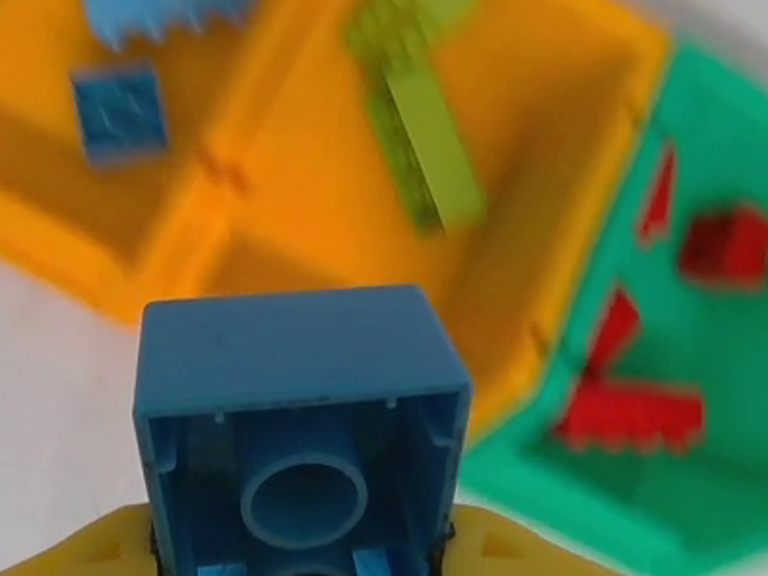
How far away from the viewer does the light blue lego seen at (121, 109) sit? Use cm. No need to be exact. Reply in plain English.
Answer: 28 centimetres from the camera.
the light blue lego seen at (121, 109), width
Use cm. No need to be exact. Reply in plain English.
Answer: The light blue lego seen at (121, 109): about 3 centimetres.
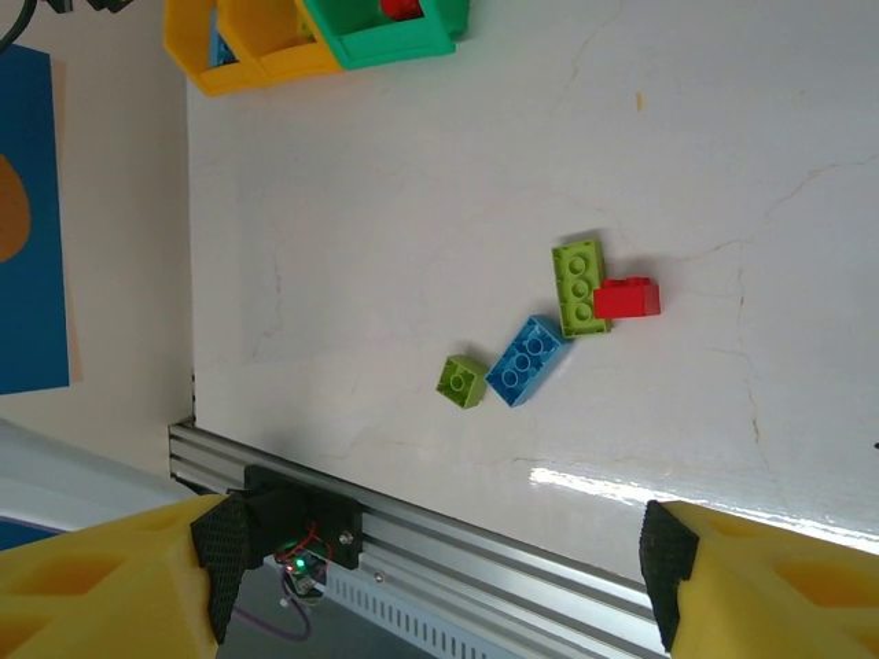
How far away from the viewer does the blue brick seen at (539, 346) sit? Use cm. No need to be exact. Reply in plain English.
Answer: 39 centimetres from the camera.
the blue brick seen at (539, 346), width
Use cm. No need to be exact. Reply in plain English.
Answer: The blue brick seen at (539, 346): about 4 centimetres.
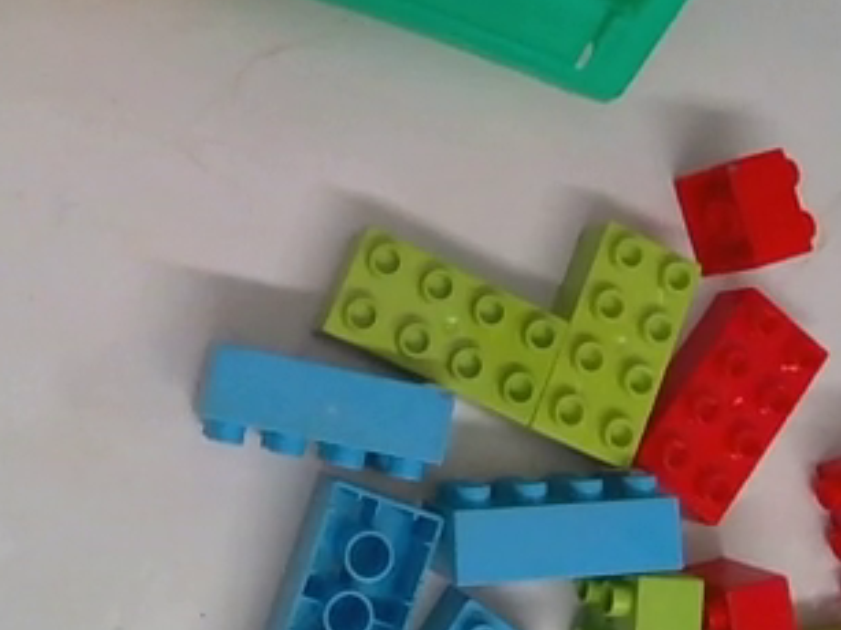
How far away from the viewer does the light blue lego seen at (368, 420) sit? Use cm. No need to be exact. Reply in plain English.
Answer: 28 centimetres from the camera.
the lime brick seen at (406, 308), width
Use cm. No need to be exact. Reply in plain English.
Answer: The lime brick seen at (406, 308): about 3 centimetres.
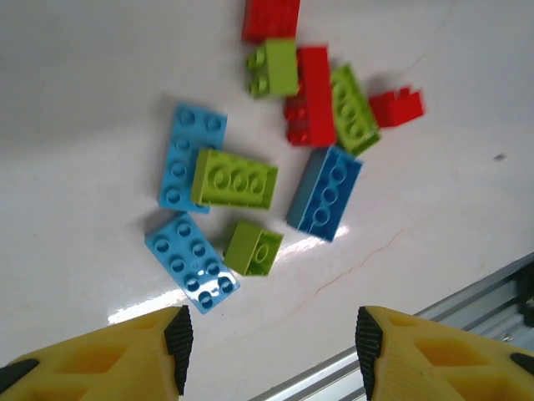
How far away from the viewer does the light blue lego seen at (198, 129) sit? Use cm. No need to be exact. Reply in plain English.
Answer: 20 centimetres from the camera.
